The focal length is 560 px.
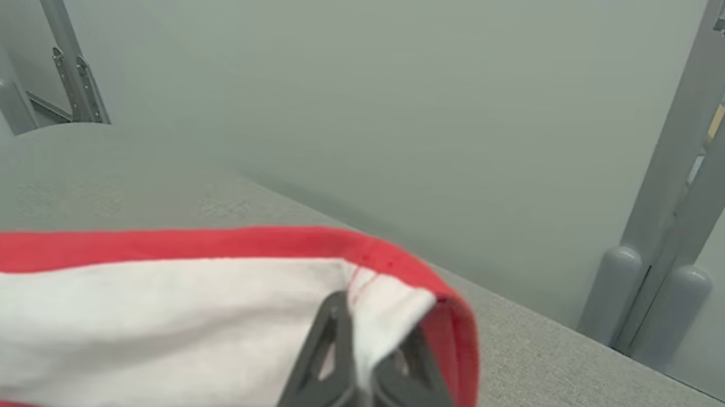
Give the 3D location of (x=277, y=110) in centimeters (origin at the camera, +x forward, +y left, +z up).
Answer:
(79.5, 11.7, 12.8)

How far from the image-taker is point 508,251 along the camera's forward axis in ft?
2.205

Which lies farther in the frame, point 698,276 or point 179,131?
point 179,131

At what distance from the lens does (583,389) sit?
1.024ft

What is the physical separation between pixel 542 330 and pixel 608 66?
0.877ft

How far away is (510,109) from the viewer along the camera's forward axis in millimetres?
579

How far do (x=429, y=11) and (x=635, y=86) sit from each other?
206 mm

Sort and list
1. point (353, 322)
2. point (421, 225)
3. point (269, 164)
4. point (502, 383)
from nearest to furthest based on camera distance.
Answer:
point (353, 322) < point (502, 383) < point (421, 225) < point (269, 164)

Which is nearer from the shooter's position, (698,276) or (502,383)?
(502,383)

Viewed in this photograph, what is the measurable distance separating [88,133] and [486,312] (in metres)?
0.447

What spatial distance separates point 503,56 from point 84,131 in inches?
16.98

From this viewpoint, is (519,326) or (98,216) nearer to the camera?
(519,326)

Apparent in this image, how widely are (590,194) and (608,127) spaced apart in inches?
2.94

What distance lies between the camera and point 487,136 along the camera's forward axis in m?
0.611

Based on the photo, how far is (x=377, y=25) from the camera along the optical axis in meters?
0.624

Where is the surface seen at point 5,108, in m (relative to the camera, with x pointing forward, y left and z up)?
(0.994, 0.637, 0.170)

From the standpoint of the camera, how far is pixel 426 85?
62.5cm

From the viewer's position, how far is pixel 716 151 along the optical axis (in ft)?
1.599

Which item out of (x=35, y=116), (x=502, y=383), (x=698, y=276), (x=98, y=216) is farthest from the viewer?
(x=35, y=116)

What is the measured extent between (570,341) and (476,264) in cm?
36.6

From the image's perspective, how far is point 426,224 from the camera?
73.2 centimetres

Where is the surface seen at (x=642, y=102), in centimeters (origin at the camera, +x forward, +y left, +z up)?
(50.1, -24.3, 8.6)

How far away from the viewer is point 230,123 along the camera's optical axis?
87.6 cm
